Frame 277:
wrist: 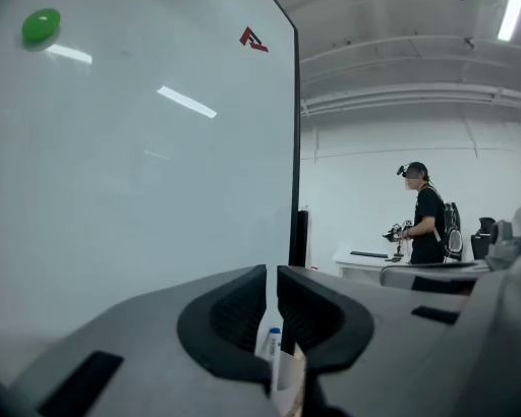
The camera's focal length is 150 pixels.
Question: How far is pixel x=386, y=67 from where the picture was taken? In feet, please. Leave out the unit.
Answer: 4.4

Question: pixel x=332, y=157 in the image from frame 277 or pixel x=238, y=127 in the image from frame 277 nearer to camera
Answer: pixel x=238, y=127 in the image from frame 277

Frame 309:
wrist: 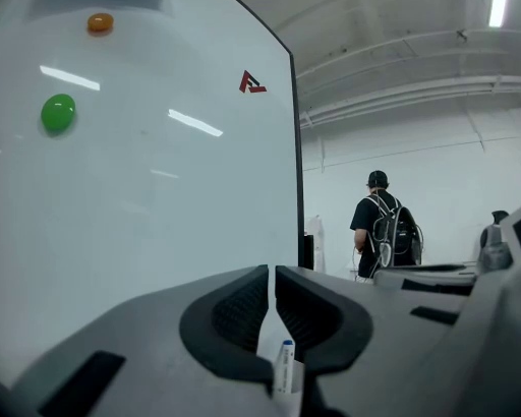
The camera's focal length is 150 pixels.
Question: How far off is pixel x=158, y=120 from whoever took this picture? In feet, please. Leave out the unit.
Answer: 0.4

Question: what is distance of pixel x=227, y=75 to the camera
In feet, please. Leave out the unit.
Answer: 0.6

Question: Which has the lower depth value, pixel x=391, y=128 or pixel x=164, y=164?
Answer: pixel x=164, y=164

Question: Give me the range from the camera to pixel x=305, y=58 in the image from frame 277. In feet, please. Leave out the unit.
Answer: 5.6

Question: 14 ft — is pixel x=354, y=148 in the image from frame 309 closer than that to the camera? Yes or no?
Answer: yes

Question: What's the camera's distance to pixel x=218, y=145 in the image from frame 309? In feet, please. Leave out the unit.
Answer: 0.6

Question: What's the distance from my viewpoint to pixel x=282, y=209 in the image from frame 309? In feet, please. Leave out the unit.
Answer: 0.8

